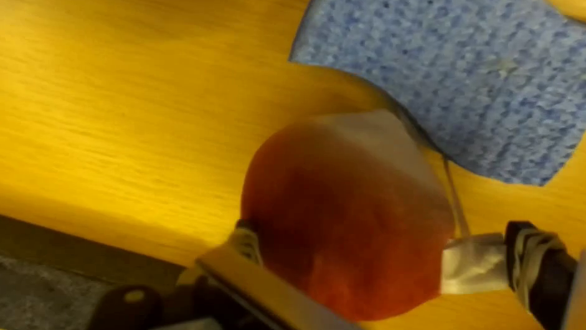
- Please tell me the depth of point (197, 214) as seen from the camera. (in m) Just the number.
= 0.222
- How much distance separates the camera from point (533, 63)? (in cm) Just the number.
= 15.5
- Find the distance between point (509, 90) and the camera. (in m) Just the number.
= 0.160
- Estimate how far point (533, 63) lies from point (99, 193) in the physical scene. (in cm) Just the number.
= 19.2
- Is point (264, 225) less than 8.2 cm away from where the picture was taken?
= no
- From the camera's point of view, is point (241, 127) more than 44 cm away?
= no
